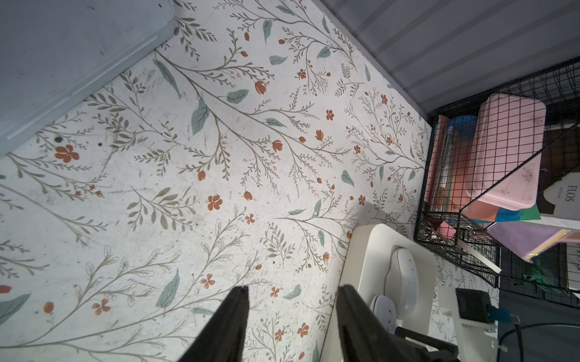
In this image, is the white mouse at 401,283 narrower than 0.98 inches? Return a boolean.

false

